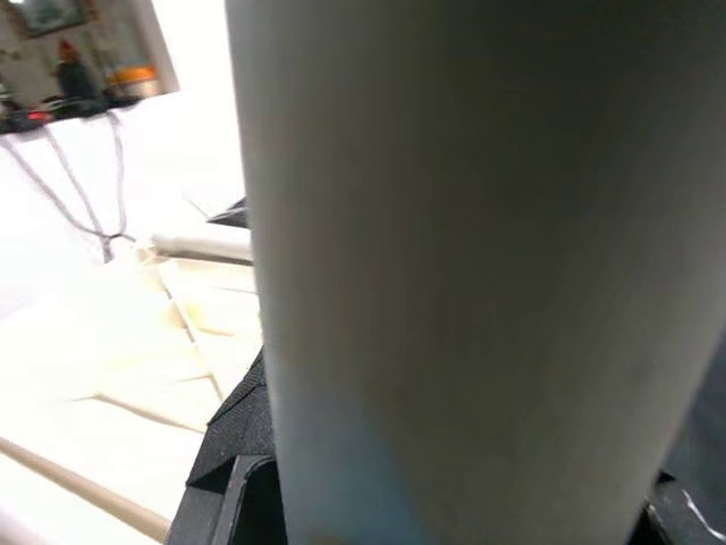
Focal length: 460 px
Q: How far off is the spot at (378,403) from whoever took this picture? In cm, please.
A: 5.3 centimeters.
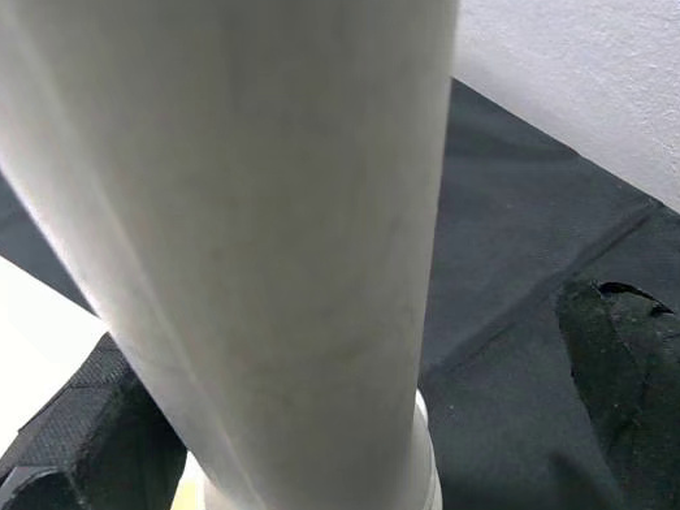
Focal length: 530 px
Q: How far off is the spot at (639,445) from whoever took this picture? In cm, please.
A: 7.5 centimeters.
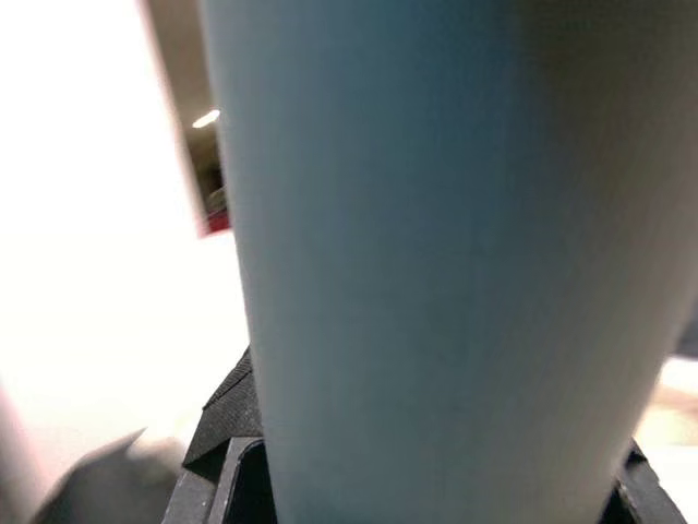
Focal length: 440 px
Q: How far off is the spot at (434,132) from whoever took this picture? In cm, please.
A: 4.3 centimeters.
